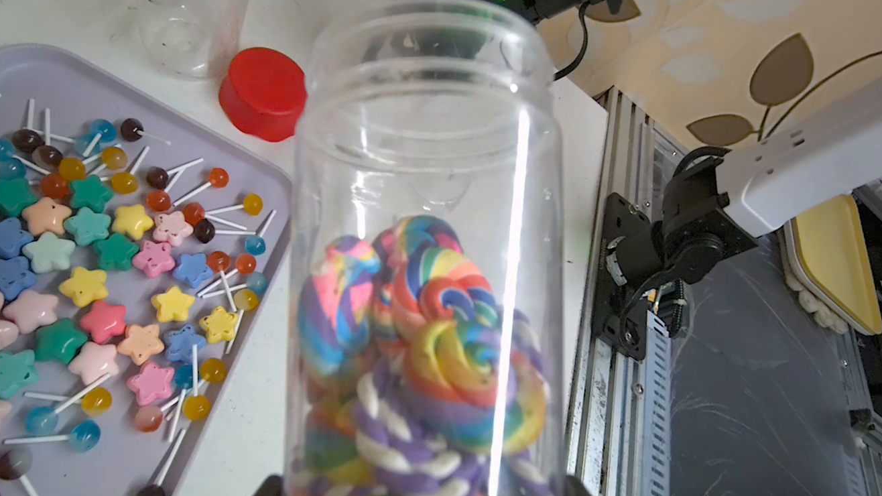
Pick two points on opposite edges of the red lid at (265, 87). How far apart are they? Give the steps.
True size ≈ 7.1 cm
Edge pixels: (247, 133), (280, 53)
Size in the image = sqrt((280 - 247)^2 + (133 - 53)^2) = 87 px
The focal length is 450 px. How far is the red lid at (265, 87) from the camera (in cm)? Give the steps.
Depth = focal length * true size / size in the image = 450 * 7.1 / 87 = 36.7 cm
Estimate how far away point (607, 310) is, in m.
0.487
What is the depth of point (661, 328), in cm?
53.1
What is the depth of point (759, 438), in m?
0.538
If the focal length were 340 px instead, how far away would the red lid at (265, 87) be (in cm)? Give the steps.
Depth = focal length * true size / size in the image = 340 * 7.1 / 87 = 27.7 cm
